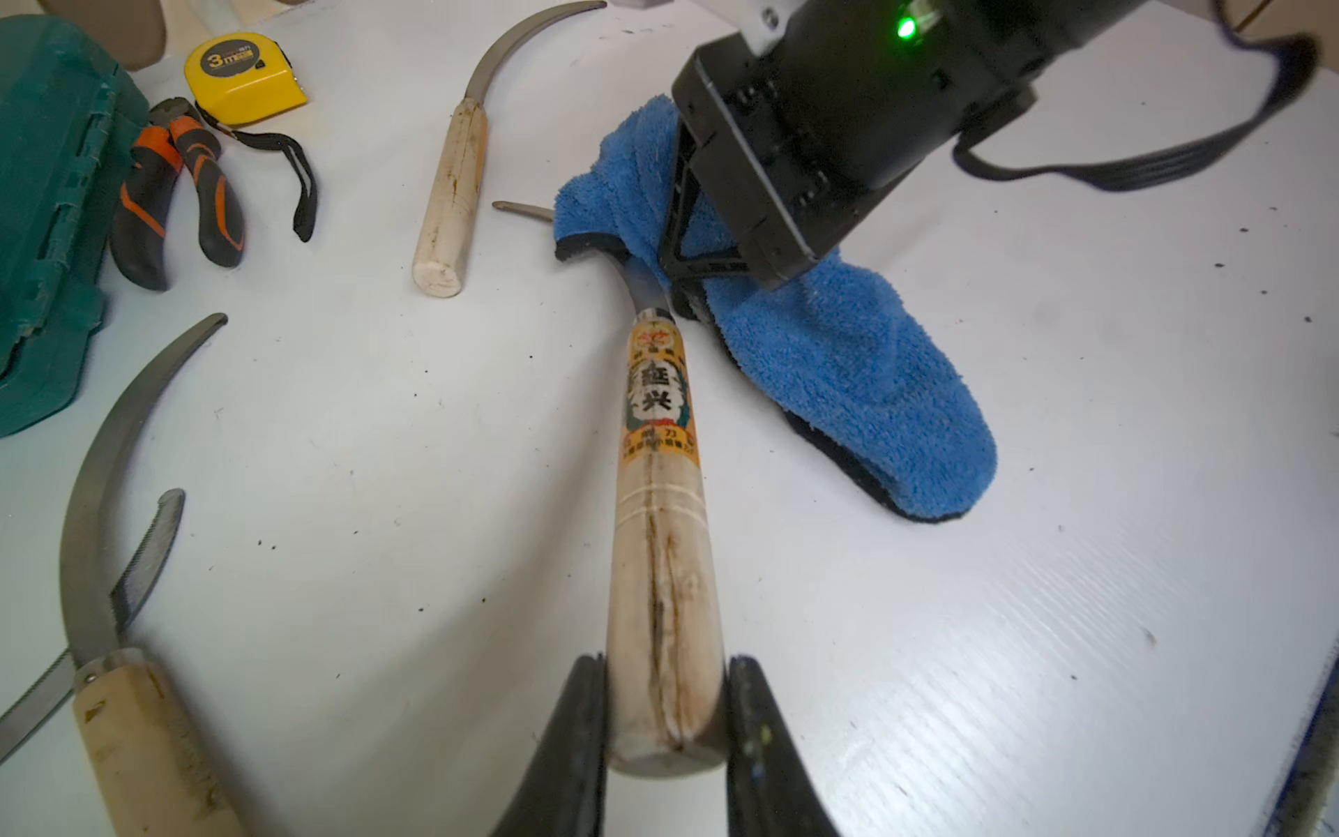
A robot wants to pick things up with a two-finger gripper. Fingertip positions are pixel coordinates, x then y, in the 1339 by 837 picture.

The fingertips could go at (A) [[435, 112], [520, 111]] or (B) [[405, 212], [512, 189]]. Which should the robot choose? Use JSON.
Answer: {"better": "B", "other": "off_balance"}

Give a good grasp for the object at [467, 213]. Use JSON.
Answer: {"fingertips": [[425, 192], [499, 189]]}

